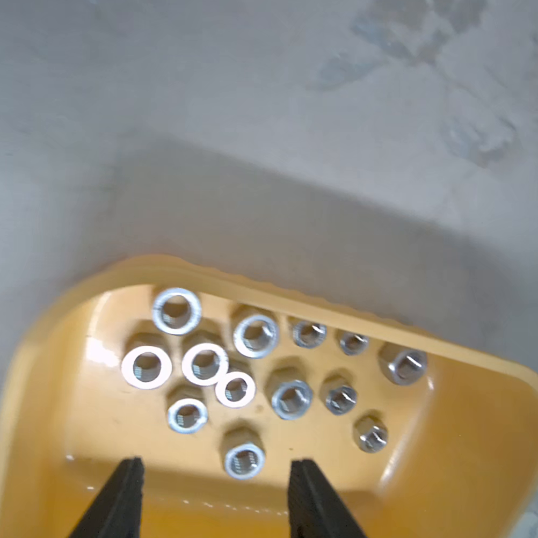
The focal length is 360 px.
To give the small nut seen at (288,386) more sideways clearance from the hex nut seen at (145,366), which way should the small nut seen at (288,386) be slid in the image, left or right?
right
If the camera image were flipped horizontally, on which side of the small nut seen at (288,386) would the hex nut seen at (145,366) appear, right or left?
right
